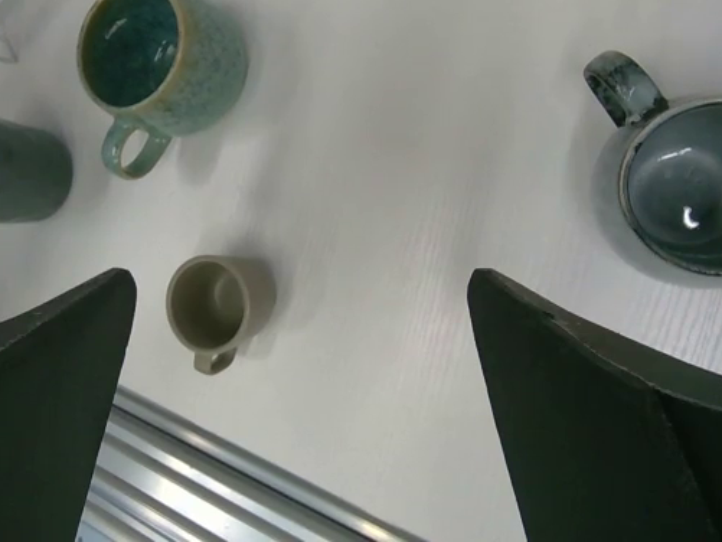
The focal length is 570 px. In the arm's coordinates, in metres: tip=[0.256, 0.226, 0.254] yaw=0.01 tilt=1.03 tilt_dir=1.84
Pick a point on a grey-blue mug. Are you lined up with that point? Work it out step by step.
Grey-blue mug: at (686, 166)
Going straight down, the gripper lands at: (447, 268)
Error right in the image ≈ 0.134 m
Error up in the image ≈ 0.058 m
Image right, in the arm's axes = (cos(yaw), sin(yaw)) = (cos(0.01), sin(0.01)) = (1.000, 0.010)
Image up, in the arm's axes = (-sin(yaw), cos(yaw)) = (-0.010, 1.000)
Move = error right × image right + error up × image up = 0.134 × (1.000, 0.010) + 0.058 × (-0.010, 1.000) = (0.133, 0.059) m
Target = tip + move = (0.256, 0.226) + (0.133, 0.059) = (0.389, 0.285) m
Distance to move = √(0.133² + 0.059²) = 0.145 m
Lined up (within 0.02 m)? 0.145 ≥ 0.02, so no
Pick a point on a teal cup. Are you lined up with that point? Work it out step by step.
Teal cup: at (133, 52)
Going straight down, the gripper lands at: (447, 268)
Error right in the image ≈ -0.230 m
Error up in the image ≈ 0.162 m
Image right, in the arm's axes = (cos(yaw), sin(yaw)) = (cos(0.01), sin(0.01)) = (1.000, 0.010)
Image up, in the arm's axes = (-sin(yaw), cos(yaw)) = (-0.010, 1.000)
Move = error right × image right + error up × image up = -0.230 × (1.000, 0.010) + 0.162 × (-0.010, 1.000) = (-0.232, 0.160) m
Target = tip + move = (0.256, 0.226) + (-0.232, 0.160) = (0.024, 0.386) m
Distance to move = √((-0.232)² + 0.160²) = 0.282 m
Lined up (within 0.02 m)? 0.282 ≥ 0.02, so no
